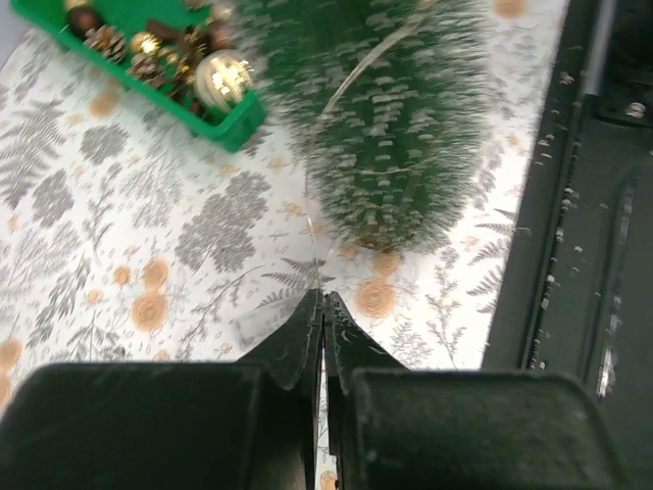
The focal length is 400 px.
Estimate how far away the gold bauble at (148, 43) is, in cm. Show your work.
Real span ≈ 3.9 cm
Edge pixels: (130, 43), (160, 43)
Span in the image = 160 - 130 = 30 px
Depth = focal length · real span / span in the image = 400 · 3.9 / 30 = 52.0 cm
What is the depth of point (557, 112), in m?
0.45
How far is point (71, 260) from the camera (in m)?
0.45
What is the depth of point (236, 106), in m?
0.41
